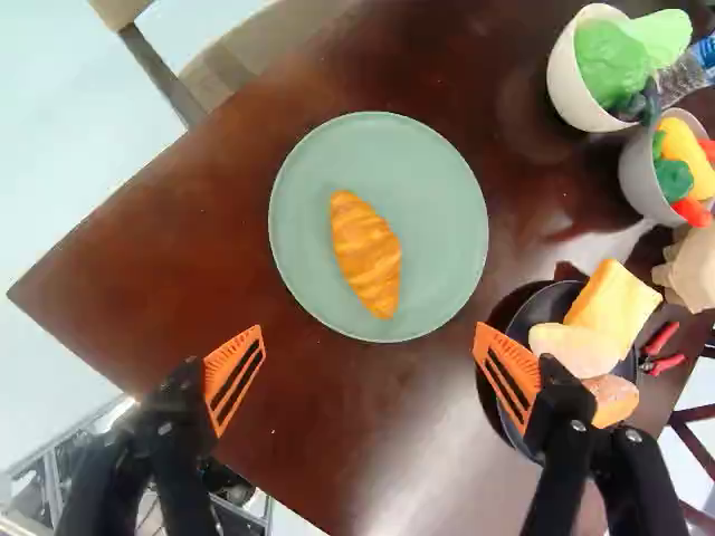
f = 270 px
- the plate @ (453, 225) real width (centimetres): 25.6
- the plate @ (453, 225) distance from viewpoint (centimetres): 32.9
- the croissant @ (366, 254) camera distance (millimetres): 264
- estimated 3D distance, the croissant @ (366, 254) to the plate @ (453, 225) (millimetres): 131
